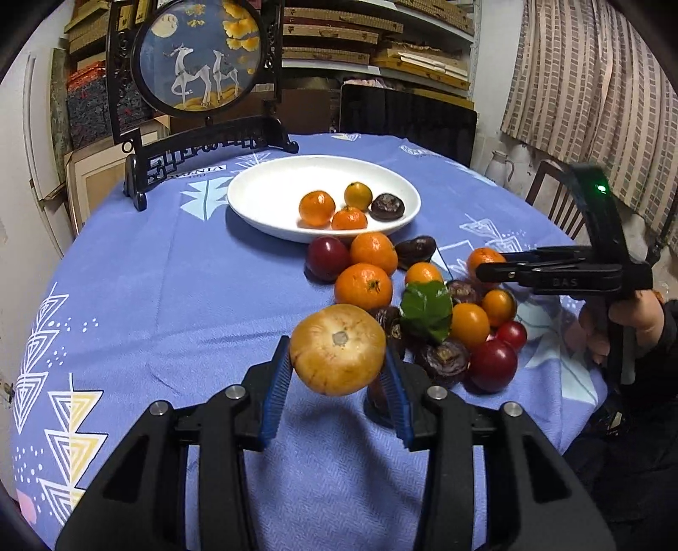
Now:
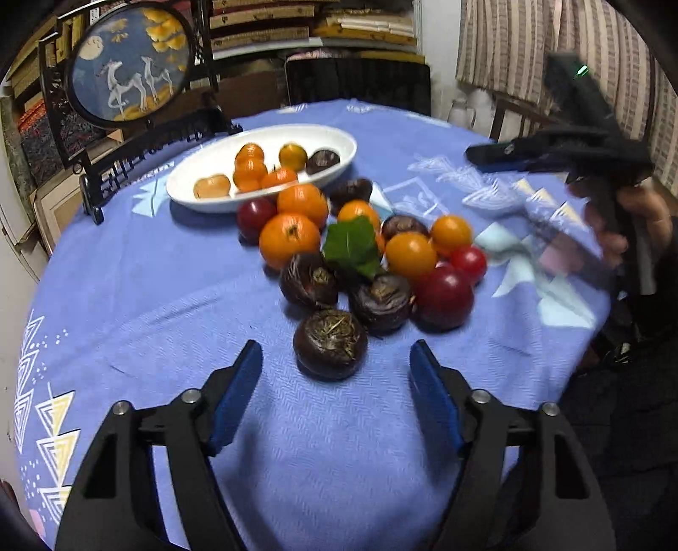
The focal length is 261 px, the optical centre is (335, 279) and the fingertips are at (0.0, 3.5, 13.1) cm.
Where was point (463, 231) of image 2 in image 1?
[511, 306]
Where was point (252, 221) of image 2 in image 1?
[325, 260]
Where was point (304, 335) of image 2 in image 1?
[383, 388]
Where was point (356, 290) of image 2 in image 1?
[423, 350]
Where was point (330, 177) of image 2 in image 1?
[396, 228]
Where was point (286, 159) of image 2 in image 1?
[353, 197]
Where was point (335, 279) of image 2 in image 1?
[405, 336]
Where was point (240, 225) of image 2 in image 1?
[310, 260]
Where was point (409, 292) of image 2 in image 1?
[467, 358]
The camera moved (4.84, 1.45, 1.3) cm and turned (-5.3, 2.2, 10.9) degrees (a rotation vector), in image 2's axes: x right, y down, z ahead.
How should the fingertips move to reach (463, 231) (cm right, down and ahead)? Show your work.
Match in image 1: (511, 306)
Lens distortion: too large to triangulate
Estimated depth ≈ 18.9 cm
Right of the camera ≈ 10.2 cm
Down from the camera ≈ -3.8 cm
From the fingertips = (right, down, depth) - fingertips = (10.2, -3.8, 18.9) - (0.0, 3.5, 13.1) = (10.2, -7.3, 5.8) cm
If I closed now, would that point be between the fingertips? no
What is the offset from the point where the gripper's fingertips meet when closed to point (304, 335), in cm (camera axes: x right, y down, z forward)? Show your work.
Match in image 1: (383, 388)
Lens distortion: small
With the camera's turn undone = (383, 388) rotated by (5.3, -2.2, -10.9) degrees = (388, 351)
Disparity in x = 388 - 304 = 84 px
Pixels from centre = 388 - 335 = 53 px
Depth = (focal length × move right - pixels from centre × move ahead) / disparity = (261 × 4.84 - 53 × 1.3) / 84 = (1263.24 - 68.9) / 84 = 1194.34 / 84 = 14.2 cm
Right of the camera = (x - centre x) × depth / focal length = (304 - 335) × 14.2 / 261 = -1.7 cm
Down from the camera = (y - centre y) × depth / focal length = (335 - 279) × 14.2 / 261 = 3.0 cm
From the fingertips = (right, down, depth) - fingertips = (-1.7, 3.0, 14.2) - (0.0, 3.5, 13.1) = (-1.7, -0.5, 1.1) cm
If I closed now, would that point be between the fingertips? maybe
